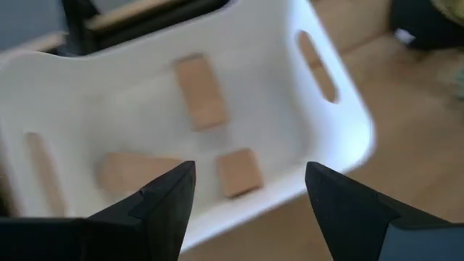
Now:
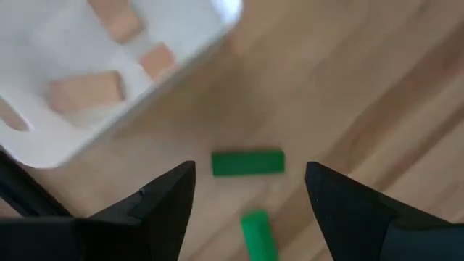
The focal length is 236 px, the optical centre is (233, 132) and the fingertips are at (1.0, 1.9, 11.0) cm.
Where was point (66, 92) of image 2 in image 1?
[117, 169]
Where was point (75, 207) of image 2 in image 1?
out of view
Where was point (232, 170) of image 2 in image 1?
out of view
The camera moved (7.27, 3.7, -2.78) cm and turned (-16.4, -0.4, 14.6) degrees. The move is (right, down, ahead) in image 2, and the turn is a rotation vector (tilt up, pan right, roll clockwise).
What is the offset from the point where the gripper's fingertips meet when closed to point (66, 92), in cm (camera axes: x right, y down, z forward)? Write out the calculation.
In image 1: (117, 169)
Lens distortion: small
With the camera's turn undone = (117, 169) rotated by (16.4, 0.4, -14.6) degrees = (126, 129)
Disparity in x = 126 − 66 = 60 px
Pixels from centre = 126 − 233 = -107 px
Depth = (focal length × move right − pixels from centre × move ahead) ÷ disparity = (236 × 7.27 − (-107) × (-2.78)) ÷ 60 = (1715.72 − 297.46) ÷ 60 = 1418.26 ÷ 60 = 23.6 cm
Right of the camera ≈ -16.9 cm
Down from the camera ≈ -4.1 cm
Offset = (right, down, depth) − fingertips = (-16.9, -4.1, 23.6) − (1.0, 1.9, 11.0) = (-17.9, -6.0, 12.6) cm
Between the fingers? no
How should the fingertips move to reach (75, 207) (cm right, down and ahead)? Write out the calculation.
In image 1: out of view, so can't triangulate
Depth ≈ 24.5 cm
Right of the camera ≈ -16.7 cm
Down from the camera ≈ 7.9 cm
Offset = (right, down, depth) − fingertips = (-16.7, 7.9, 24.5) − (1.0, 1.9, 11.0) = (-17.7, 6.0, 13.5) cm
Between the fingers? no
